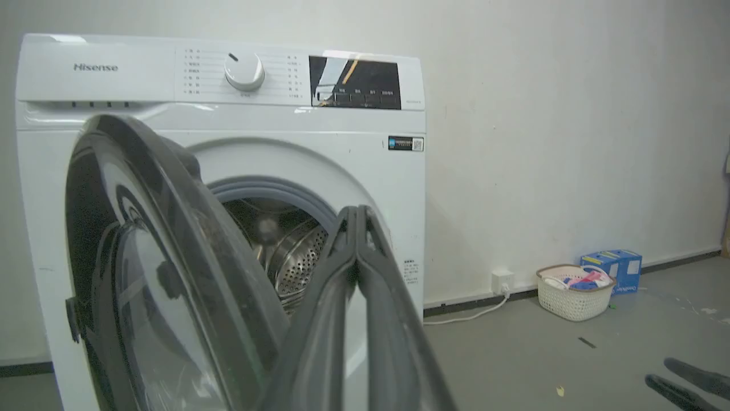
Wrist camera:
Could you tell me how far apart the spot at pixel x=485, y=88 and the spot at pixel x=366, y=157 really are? 89.2 centimetres
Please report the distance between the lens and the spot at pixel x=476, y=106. 111.1 centimetres
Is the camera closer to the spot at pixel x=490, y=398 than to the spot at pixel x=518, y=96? yep
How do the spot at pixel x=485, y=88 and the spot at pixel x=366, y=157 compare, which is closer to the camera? the spot at pixel x=366, y=157
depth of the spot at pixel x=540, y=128 120.7 centimetres
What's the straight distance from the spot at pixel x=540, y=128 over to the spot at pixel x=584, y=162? 32.5 centimetres
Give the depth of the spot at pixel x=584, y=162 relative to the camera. 129.9 centimetres
